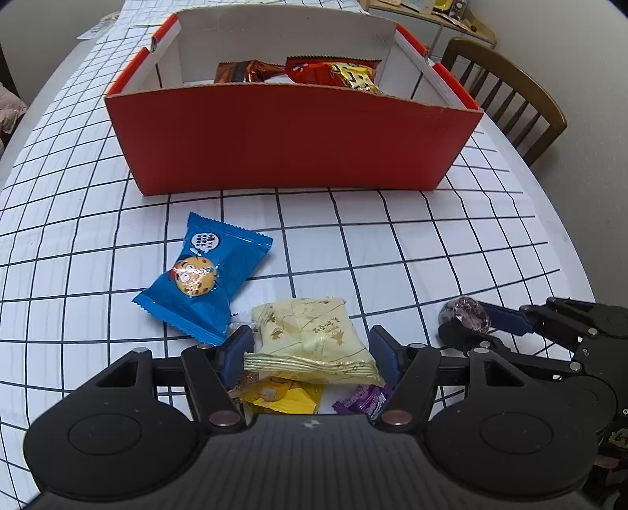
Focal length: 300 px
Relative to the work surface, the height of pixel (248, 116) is 8.2 centimetres.
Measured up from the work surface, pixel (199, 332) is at 2.5 centimetres.
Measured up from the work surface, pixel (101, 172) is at 0.0 centimetres.
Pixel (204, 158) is 4.2 centimetres above the work surface.
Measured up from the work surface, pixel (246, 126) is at 7.3 centimetres.
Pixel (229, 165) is 3.2 centimetres above the work surface.
